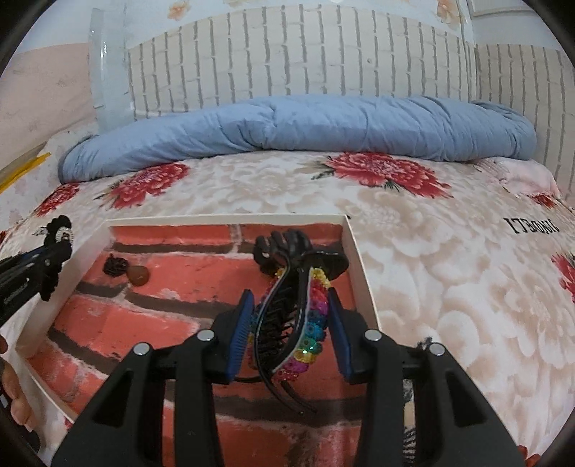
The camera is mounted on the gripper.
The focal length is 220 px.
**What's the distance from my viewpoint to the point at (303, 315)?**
0.094m

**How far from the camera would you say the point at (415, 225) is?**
0.244m

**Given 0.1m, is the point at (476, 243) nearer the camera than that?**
No

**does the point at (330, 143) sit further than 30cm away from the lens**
Yes

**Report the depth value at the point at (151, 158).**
0.546m

